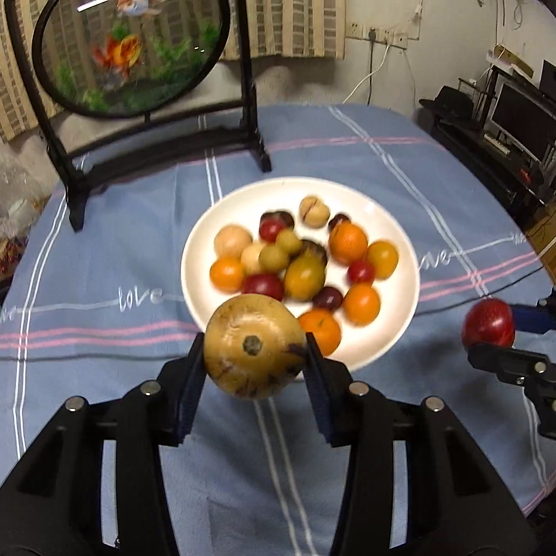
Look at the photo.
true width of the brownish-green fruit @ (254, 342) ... 4.2 cm
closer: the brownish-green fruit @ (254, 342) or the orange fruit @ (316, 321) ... The brownish-green fruit
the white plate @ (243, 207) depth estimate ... 32.8 cm
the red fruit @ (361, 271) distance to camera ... 25.0 cm
